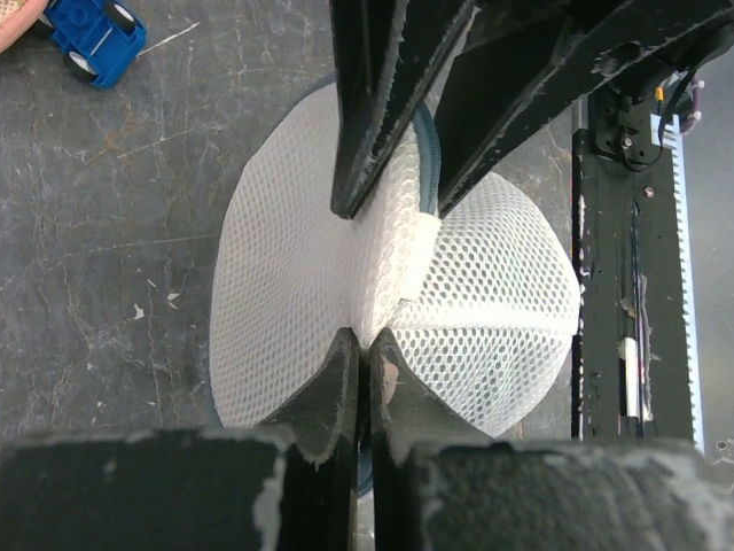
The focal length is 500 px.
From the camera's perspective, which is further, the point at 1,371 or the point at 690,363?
the point at 690,363

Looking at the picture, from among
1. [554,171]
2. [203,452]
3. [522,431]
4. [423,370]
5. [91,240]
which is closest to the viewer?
[203,452]

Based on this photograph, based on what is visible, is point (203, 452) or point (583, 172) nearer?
point (203, 452)

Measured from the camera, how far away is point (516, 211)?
8.43 inches

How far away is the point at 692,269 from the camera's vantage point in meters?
0.486

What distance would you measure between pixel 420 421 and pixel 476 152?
84 mm

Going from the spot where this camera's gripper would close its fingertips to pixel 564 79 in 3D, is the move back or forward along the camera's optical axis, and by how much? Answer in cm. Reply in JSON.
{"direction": "back", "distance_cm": 2.9}

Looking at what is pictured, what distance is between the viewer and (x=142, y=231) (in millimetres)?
366

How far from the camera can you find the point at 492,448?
0.110 feet

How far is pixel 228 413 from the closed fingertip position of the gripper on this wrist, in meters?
0.087

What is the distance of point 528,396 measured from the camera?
21.1cm

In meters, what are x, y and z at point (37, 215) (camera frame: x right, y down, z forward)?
(-0.233, -0.042, 0.350)

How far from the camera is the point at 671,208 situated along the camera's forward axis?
50.0 centimetres

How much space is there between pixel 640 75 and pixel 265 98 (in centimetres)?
37.0

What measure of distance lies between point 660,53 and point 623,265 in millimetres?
200

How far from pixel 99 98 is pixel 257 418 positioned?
325 mm

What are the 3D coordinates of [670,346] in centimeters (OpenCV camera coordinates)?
(28.1, 6.5, 45.3)

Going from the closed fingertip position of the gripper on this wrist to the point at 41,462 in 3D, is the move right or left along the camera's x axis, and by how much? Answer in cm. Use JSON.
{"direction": "left", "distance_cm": 2.1}

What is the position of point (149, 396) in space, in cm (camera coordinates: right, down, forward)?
(-14.7, 8.2, 33.6)

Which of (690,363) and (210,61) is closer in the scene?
(210,61)

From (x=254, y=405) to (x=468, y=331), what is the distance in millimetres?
84

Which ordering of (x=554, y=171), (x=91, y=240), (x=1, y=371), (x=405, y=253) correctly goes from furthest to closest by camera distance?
1. (x=554, y=171)
2. (x=91, y=240)
3. (x=1, y=371)
4. (x=405, y=253)

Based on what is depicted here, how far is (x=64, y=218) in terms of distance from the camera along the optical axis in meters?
0.354

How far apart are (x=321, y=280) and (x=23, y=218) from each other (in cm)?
29.7

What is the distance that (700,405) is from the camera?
1.455 feet

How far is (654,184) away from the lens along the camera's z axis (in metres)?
0.503

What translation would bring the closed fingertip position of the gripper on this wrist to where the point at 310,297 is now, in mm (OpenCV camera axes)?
(-18, -12, 15)
